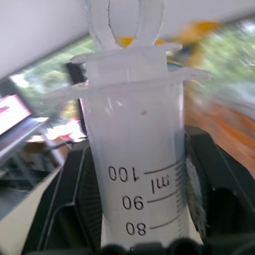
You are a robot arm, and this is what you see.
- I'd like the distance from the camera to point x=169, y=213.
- Depth: 8.5 cm.
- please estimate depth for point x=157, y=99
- The camera is 7.5 cm from point x=157, y=99.
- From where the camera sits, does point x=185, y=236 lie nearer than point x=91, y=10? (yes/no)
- No
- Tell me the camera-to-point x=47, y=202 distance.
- 6.6 cm.
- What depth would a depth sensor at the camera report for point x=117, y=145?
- Somewhere near 7.8 cm.
